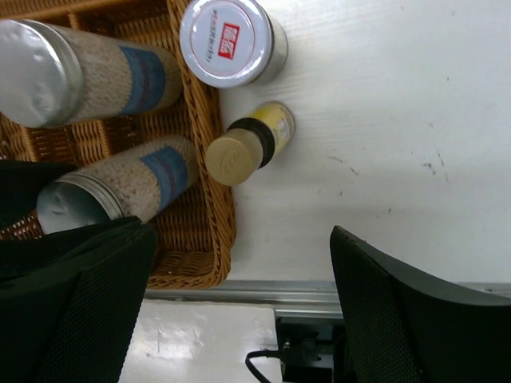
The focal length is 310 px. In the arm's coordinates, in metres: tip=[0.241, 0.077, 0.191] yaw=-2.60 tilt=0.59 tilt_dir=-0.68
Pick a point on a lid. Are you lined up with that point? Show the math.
Lid: at (226, 35)
Going straight down, the gripper lands at: (291, 155)
Gap right in the image ~ -0.034 m
Gap up in the image ~ 0.097 m
Image right, in the arm's axes = (cos(yaw), sin(yaw)) = (cos(-2.60), sin(-2.60)) = (-0.857, -0.516)
Image up, in the arm's axes = (-sin(yaw), cos(yaw)) = (0.516, -0.857)
Move = gap right * image right + gap up * image up = -0.034 * (-0.857, -0.516) + 0.097 * (0.516, -0.857) = (0.079, -0.066) m
Goal = tip + move = (0.241, 0.077) + (0.079, -0.066) = (0.320, 0.011) m
Distance to move = sqrt(0.079**2 + (-0.066)**2) = 0.103 m
Lined up (within 0.02 m)? 0.103 >= 0.02, so no
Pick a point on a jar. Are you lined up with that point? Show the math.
Jar: at (65, 76)
Going straight down, the gripper lands at: (291, 155)
Gap right in the image ~ -0.109 m
Gap up in the image ~ 0.071 m
Image right, in the arm's axes = (cos(yaw), sin(yaw)) = (cos(-2.60), sin(-2.60)) = (-0.857, -0.516)
Image up, in the arm's axes = (-sin(yaw), cos(yaw)) = (0.516, -0.857)
Move = gap right * image right + gap up * image up = -0.109 * (-0.857, -0.516) + 0.071 * (0.516, -0.857) = (0.130, -0.005) m
Goal = tip + move = (0.241, 0.077) + (0.130, -0.005) = (0.371, 0.072) m
Distance to move = sqrt(0.130**2 + (-0.005)**2) = 0.130 m
Lined up (within 0.02 m)? 0.130 >= 0.02, so no
